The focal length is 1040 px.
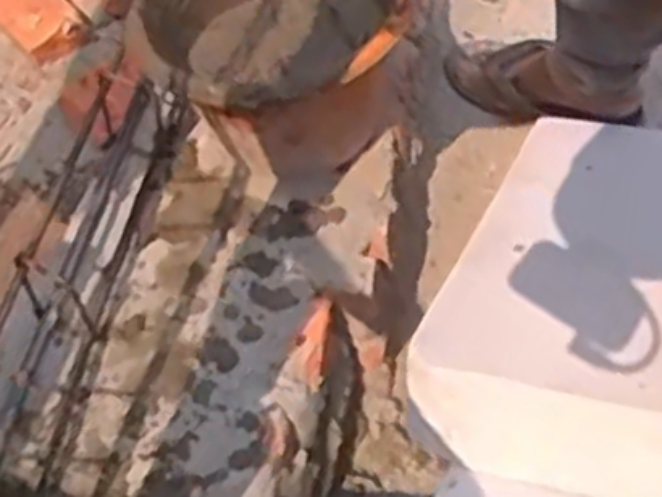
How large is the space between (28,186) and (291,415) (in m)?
0.536

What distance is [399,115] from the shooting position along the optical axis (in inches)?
39.93

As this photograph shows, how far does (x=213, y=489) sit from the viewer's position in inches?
31.66

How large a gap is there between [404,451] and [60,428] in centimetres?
33.0

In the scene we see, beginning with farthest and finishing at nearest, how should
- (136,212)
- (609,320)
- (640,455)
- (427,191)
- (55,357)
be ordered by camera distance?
1. (427,191)
2. (136,212)
3. (55,357)
4. (609,320)
5. (640,455)

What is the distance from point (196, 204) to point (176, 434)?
23.9 cm

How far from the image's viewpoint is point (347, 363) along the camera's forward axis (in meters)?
0.956

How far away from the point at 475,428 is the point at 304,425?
219 mm

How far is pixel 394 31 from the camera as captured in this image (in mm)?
833

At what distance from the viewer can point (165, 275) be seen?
3.039ft

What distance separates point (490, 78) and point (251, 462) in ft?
2.012

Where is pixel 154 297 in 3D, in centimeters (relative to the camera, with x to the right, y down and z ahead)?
(-15.0, 4.1, 91.2)

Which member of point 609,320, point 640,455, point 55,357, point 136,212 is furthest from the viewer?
point 136,212

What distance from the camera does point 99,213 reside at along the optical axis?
95.5 cm

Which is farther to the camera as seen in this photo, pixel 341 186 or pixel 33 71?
pixel 33 71

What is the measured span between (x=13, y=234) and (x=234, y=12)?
394mm

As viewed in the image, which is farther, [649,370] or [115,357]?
[115,357]

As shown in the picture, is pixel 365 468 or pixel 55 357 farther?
pixel 365 468

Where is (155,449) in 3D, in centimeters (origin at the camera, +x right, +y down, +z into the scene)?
(-13.3, 15.3, 82.6)

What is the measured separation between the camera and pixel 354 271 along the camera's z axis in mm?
924

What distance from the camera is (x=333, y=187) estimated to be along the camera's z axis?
965mm

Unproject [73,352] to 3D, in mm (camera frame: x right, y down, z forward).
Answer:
(-209, 84, 877)

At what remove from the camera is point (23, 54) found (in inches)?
50.81
